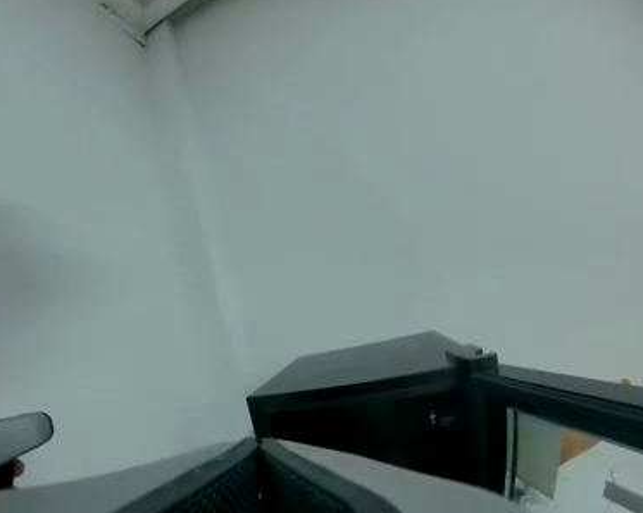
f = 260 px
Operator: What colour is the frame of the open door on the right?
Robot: Black
Operator: Could you check which is nearer to the camera, the spot near (369, 395) or the spot at (250, 210)?
Robot: the spot near (369, 395)
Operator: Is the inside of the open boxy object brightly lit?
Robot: No, its inside is dark and hard to make out.
Operator: Depth estimate for the spot at (326, 98), please. I need it in inches.
Robot: 34 in
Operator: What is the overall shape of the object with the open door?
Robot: Boxy, with straight edges
Operator: Estimate the real-world distance between the spot near (369, 395) and the spot at (474, 224). I need it in inches.
Robot: 24 in
